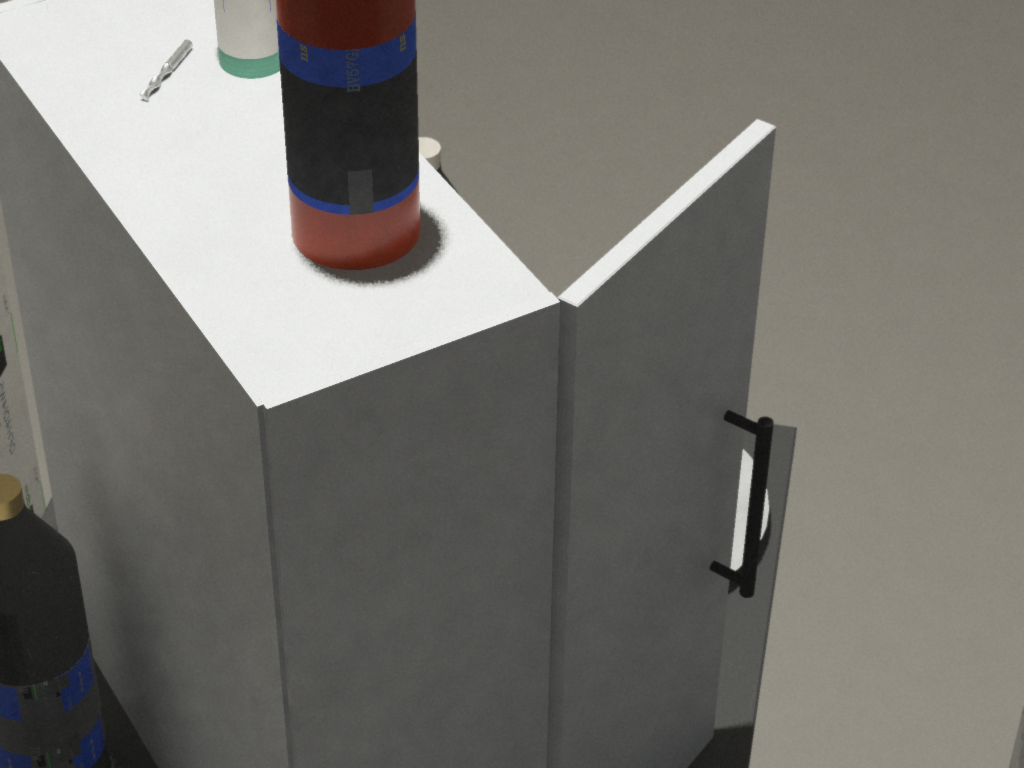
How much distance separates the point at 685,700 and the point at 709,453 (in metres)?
0.254

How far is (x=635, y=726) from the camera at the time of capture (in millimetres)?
1660

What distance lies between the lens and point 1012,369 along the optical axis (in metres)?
3.483

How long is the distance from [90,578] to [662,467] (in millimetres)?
521

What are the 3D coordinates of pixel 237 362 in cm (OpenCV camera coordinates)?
(-15.1, -1.2, 125.7)

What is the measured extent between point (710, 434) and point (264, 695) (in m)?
0.353

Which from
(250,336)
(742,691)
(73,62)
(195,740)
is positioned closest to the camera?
(250,336)

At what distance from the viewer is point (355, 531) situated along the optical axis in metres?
1.324

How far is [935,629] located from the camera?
3081 mm

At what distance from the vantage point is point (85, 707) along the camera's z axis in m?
1.707

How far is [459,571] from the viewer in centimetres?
139.6

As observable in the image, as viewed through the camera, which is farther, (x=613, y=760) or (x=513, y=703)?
(x=613, y=760)

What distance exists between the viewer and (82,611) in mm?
1665

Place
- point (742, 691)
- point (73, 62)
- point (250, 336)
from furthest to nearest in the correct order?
point (742, 691), point (73, 62), point (250, 336)

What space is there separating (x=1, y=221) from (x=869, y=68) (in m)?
1.547

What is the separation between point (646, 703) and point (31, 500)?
0.905 metres

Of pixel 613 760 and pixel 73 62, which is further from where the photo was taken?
pixel 613 760

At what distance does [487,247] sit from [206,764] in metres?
0.508

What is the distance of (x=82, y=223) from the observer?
4.699ft

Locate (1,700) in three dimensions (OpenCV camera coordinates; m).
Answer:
(-0.373, 0.231, 1.671)

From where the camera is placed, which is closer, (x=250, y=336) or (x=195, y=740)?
(x=250, y=336)

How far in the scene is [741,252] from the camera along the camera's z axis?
4.811ft

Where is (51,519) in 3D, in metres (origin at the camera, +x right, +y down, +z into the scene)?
(-0.403, 0.119, 2.003)
